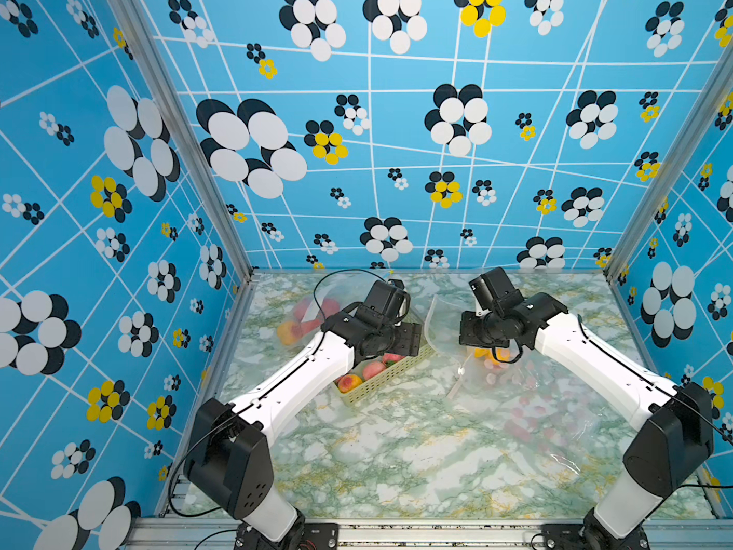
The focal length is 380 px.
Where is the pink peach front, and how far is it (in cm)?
(371, 369), 94.1 cm
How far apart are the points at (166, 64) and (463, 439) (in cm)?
104.4
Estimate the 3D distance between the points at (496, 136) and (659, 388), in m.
0.70
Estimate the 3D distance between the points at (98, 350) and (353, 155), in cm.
68.6
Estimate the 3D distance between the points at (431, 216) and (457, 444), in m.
0.63
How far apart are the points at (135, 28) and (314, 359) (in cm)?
74.5
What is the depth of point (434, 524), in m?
0.79
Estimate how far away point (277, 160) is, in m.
0.98
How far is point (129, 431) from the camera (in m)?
0.76
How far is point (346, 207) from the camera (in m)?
1.09
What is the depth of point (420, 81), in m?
0.84
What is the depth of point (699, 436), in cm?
46.4
